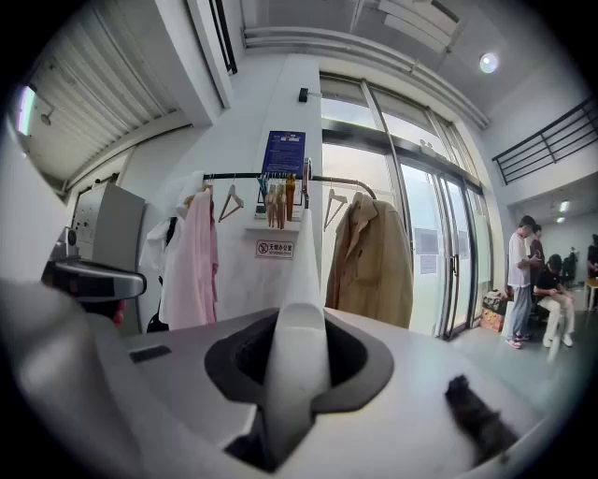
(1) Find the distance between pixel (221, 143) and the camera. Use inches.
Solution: 39.8
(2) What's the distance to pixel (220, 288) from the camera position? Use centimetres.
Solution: 85.1
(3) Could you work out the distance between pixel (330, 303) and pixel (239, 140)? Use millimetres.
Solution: 1411
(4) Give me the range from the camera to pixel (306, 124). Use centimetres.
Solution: 106.9
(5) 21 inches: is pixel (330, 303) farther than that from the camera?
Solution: Yep
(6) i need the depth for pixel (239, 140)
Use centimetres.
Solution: 101.4
